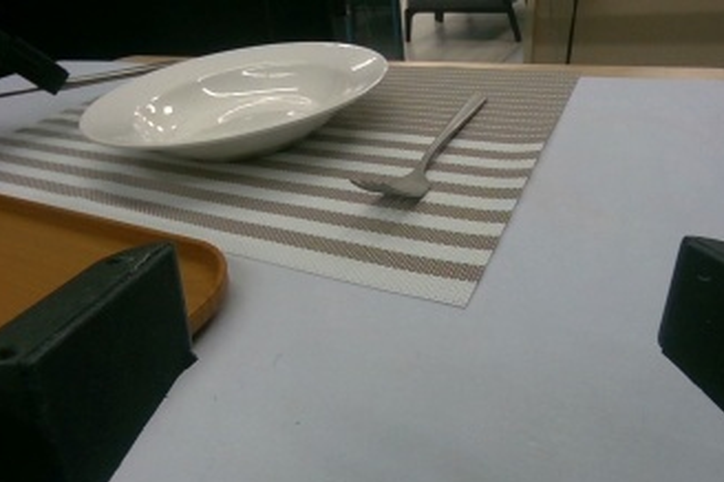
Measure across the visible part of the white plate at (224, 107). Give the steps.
Physical size ~ 19.3 cm
Edges: (86, 134), (383, 75)
Size in pixels = sqrt((383 - 86)**2 + (134 - 75)**2) = 303 px
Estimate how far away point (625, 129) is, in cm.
30.2
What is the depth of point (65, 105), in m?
0.48
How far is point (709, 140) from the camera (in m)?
0.28
